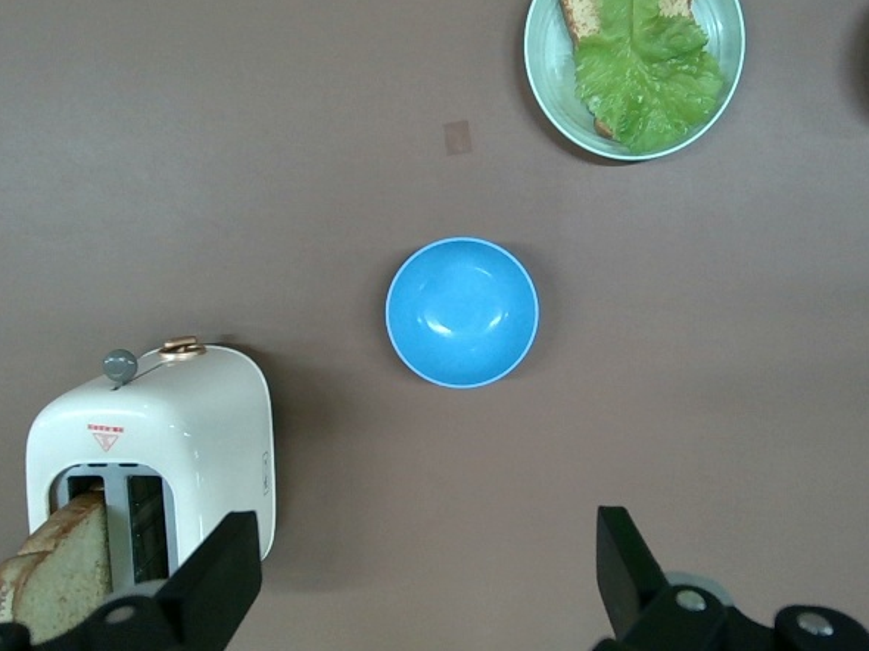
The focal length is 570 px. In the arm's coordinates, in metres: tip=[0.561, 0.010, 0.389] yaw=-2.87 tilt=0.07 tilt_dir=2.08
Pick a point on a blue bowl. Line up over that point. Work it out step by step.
Blue bowl: at (460, 312)
Spot straight below the gripper: (449, 306)
Error right in the image ≈ 0.010 m
Error up in the image ≈ -0.007 m
Image right, in the arm's axes = (cos(yaw), sin(yaw)) = (cos(-2.87), sin(-2.87)) = (-0.963, -0.268)
Image up, in the arm's axes = (-sin(yaw), cos(yaw)) = (0.268, -0.963)
Move = error right * image right + error up * image up = 0.010 * (-0.963, -0.268) + (-0.007) * (0.268, -0.963) = (-0.012, 0.004) m
Goal = tip + move = (0.561, 0.010) + (-0.012, 0.004) = (0.549, 0.014) m
Length of the move = sqrt((-0.012)^2 + 0.004^2) = 0.013 m
Lined up before the move (within 0.02 m)? 0.013 < 0.02, so yes
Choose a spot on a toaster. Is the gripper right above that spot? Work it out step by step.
Toaster: at (170, 433)
Spot straight below the gripper: (449, 306)
Error right in the image ≈ -0.200 m
Error up in the image ≈ -0.065 m
Image right, in the arm's axes = (cos(yaw), sin(yaw)) = (cos(-2.87), sin(-2.87)) = (-0.963, -0.268)
Image up, in the arm's axes = (-sin(yaw), cos(yaw)) = (0.268, -0.963)
Move = error right * image right + error up * image up = -0.200 * (-0.963, -0.268) + (-0.065) * (0.268, -0.963) = (0.175, 0.116) m
Goal = tip + move = (0.561, 0.010) + (0.175, 0.116) = (0.736, 0.126) m
Length of the move = sqrt(0.175^2 + 0.116^2) = 0.210 m
Lined up (within 0.02 m)? 0.210 >= 0.02, so no
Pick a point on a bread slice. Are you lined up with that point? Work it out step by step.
Bread slice: at (55, 583)
Spot straight below the gripper: (449, 306)
Error right in the image ≈ -0.261 m
Error up in the image ≈ -0.150 m
Image right, in the arm's axes = (cos(yaw), sin(yaw)) = (cos(-2.87), sin(-2.87)) = (-0.963, -0.268)
Image up, in the arm's axes = (-sin(yaw), cos(yaw)) = (0.268, -0.963)
Move = error right * image right + error up * image up = -0.261 * (-0.963, -0.268) + (-0.150) * (0.268, -0.963) = (0.211, 0.214) m
Goal = tip + move = (0.561, 0.010) + (0.211, 0.214) = (0.772, 0.224) m
Length of the move = sqrt(0.211^2 + 0.214^2) = 0.301 m
Lined up (within 0.02 m)? 0.301 >= 0.02, so no
